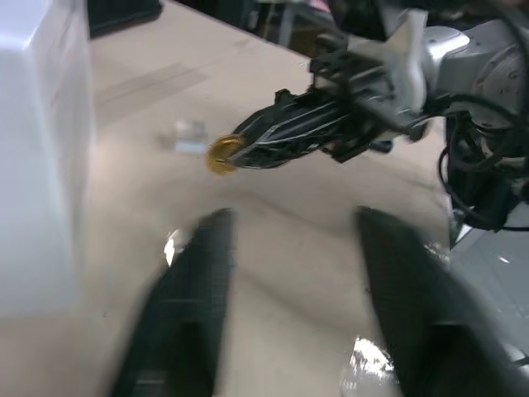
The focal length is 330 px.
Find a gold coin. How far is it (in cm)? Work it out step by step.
Position in the image: (221, 154)
Edge pixels: (217, 173), (229, 134)
Size in the image = √((229 - 217)² + (173 - 134)²) = 41 px
True size ≈ 2.2 cm
Distance = focal length × true size / size in the image = 330 × 2.2 / 41 = 17.7 cm
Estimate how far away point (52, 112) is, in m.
0.116
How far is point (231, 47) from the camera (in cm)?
56.2
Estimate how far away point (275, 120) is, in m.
0.179
